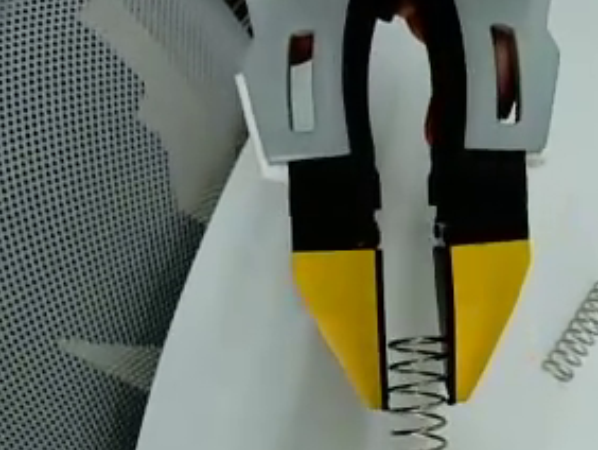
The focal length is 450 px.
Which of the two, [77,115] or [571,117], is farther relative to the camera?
[571,117]

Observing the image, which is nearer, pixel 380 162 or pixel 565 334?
pixel 565 334

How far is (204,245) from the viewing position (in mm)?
237

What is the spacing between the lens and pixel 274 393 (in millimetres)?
194

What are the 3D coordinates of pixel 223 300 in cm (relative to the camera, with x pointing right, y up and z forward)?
(-3.8, -3.6, 22.0)

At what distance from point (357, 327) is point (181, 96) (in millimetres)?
194

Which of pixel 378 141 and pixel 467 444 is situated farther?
pixel 378 141

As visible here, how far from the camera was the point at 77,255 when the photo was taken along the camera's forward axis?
20.8 centimetres

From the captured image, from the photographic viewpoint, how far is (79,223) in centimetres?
20.9

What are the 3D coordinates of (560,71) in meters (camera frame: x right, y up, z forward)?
(0.166, 0.109, 0.250)

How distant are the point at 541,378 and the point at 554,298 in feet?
0.13

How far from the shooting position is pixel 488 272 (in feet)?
0.33

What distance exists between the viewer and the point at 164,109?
0.24 metres

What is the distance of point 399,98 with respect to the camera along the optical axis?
0.845 ft

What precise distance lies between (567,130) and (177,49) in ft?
0.76

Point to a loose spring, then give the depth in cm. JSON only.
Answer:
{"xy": [582, 332], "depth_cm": 17.4}

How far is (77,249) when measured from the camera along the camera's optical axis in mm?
209

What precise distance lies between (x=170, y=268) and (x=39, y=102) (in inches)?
4.86
